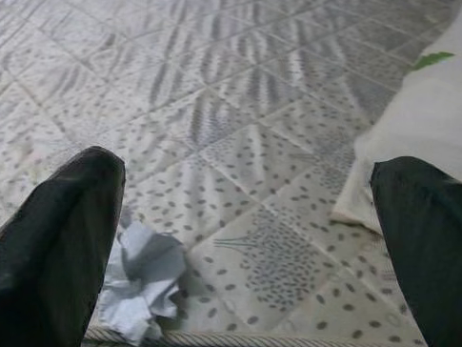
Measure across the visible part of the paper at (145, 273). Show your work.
Real span ≈ 8.0 cm
Edges: (128, 342), (156, 231)
Span in pixels = sqrt((156 - 128)^2 + (342 - 231)^2) = 114 px
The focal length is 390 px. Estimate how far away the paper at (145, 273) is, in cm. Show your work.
Depth = focal length * real span / span in pixels = 390 * 8.0 / 114 = 27.4 cm
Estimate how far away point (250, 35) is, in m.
0.653
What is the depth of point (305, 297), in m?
0.312
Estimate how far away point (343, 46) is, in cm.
62.8
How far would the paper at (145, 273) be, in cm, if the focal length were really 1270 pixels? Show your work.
Depth = focal length * real span / span in pixels = 1270 * 8.0 / 114 = 89.1 cm
